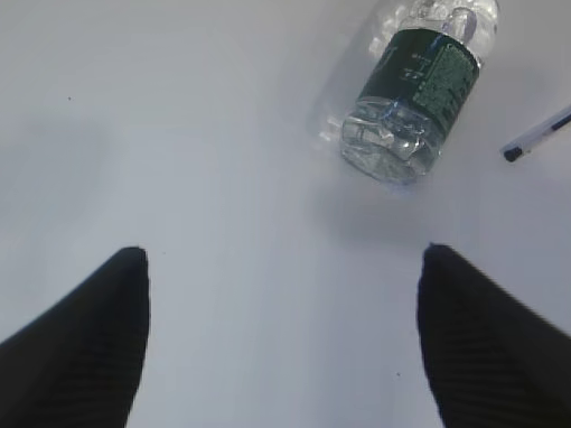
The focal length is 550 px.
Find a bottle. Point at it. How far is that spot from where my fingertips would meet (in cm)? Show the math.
Where the fingertips would meet: pixel (284, 286), depth ≈ 12.0 cm
Bottle: pixel (396, 130), depth ≈ 31.4 cm
Forward = object depth - fingertip depth = 31.4 - 12.0 = 19.4 cm
Right of the fingertips ≈ 6.8 cm
Down from the fingertips ≈ -3.8 cm
Total distance = √(forward² + right² + down²) = √(19.4² + 6.8² + (-3.8)²) = 20.9 cm
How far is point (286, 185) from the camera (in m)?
0.36
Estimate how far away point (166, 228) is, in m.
0.34
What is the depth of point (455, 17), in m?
0.34
